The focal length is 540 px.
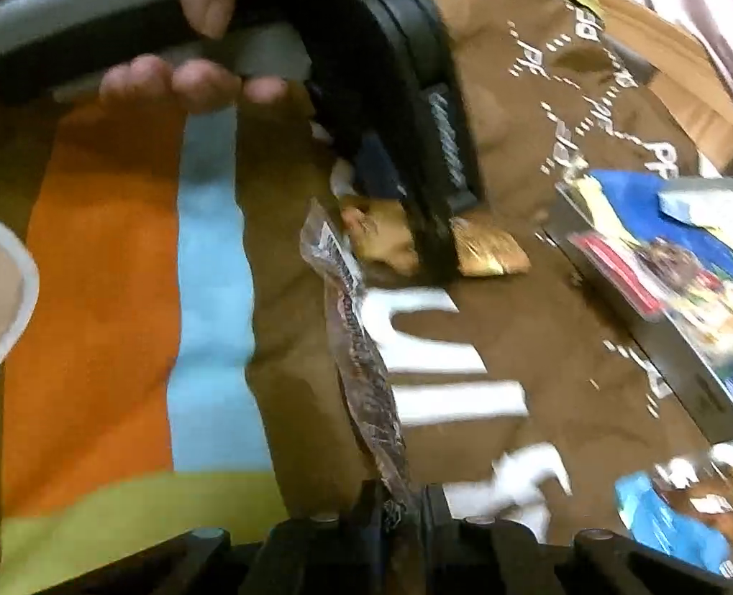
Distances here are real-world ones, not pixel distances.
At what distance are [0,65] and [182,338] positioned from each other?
0.371 ft

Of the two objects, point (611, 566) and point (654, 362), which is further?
point (654, 362)

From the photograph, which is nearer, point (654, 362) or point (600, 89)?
point (654, 362)

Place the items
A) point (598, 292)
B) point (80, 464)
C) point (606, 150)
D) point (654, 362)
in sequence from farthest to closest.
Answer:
point (606, 150)
point (598, 292)
point (654, 362)
point (80, 464)

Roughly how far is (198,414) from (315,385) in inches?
1.68

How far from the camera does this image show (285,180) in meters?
0.246

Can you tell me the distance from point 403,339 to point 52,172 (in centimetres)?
16.5

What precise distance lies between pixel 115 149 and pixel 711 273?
38.7cm

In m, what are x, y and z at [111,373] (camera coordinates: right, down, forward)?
(-0.079, 0.021, 0.153)

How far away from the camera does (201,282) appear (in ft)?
0.613

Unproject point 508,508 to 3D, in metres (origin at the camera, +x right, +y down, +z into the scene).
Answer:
(0.051, 0.076, 0.179)

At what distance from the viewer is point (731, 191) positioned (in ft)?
1.313

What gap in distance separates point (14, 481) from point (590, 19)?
0.504m

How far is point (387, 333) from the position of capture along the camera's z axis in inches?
8.54

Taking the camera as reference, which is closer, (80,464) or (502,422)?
(80,464)

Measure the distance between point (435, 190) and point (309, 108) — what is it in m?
0.123

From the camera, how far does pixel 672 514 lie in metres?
0.191

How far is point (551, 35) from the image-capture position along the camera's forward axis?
1.316 ft

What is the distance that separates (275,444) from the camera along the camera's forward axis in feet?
0.519

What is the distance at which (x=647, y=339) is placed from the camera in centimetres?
27.6

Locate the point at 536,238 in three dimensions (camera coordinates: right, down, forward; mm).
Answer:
(109, -40, 336)

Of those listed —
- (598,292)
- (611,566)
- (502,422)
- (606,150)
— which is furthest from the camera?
(606,150)

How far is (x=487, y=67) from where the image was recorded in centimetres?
36.4
